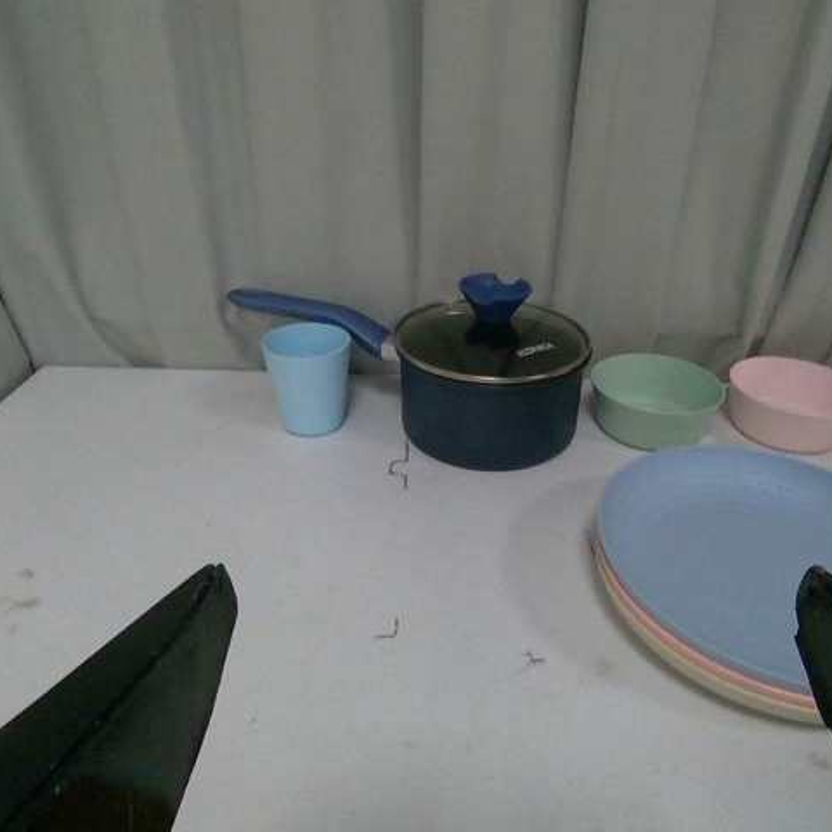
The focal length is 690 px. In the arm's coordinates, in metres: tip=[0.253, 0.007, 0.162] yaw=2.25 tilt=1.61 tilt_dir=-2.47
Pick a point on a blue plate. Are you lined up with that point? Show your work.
Blue plate: pixel (713, 533)
Spot straight below the gripper: below the picture
Offset right in the picture ≈ 0.197 m
Offset up in the picture ≈ 0.319 m
Picture right, in the arm's axes = (cos(yaw), sin(yaw)) = (cos(2.25), sin(2.25)) = (-0.628, 0.778)
Picture up, in the arm's axes = (-sin(yaw), cos(yaw)) = (-0.778, -0.628)
Move = offset right × picture right + offset up × picture up = 0.197 × (-0.628, 0.778) + 0.319 × (-0.778, -0.628) = (-0.372, -0.047) m
Target = tip + move = (0.253, 0.007) + (-0.372, -0.047) = (-0.119, -0.040) m
Distance to move = √((-0.372)² + (-0.047)²) = 0.375 m
Lined up (within 0.02 m)? 0.375 ≥ 0.02, so no
